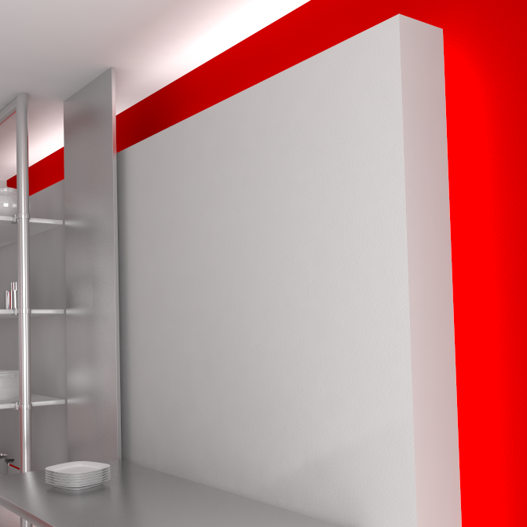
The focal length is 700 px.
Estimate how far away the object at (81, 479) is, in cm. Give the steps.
Endpoints: (45, 479), (109, 477)
Real size ~ 25.8 cm
Size in the image = sqrt((109 - 45)**2 + (479 - 477)**2) = 64 px
Depth = focal length * real size / size in the image = 700 * 25.8 / 64 = 282.2 cm
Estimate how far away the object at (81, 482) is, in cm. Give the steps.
Endpoints: (45, 479), (109, 479)
Real size ~ 25.6 cm
Size in the image = 109 - 45 = 64 px
Depth = focal length * real size / size in the image = 700 * 25.6 / 64 = 280.0 cm
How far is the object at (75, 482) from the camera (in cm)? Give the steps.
Endpoints: (45, 479), (104, 481)
Real size ~ 23.8 cm
Size in the image = sqrt((104 - 45)**2 + (481 - 479)**2) = 59 px
Depth = focal length * real size / size in the image = 700 * 23.8 / 59 = 282.4 cm
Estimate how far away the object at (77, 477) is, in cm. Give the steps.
Endpoints: (45, 478), (109, 475)
Real size ~ 26.0 cm
Size in the image = sqrt((109 - 45)**2 + (478 - 475)**2) = 64 px
Depth = focal length * real size / size in the image = 700 * 26.0 / 64 = 284.4 cm
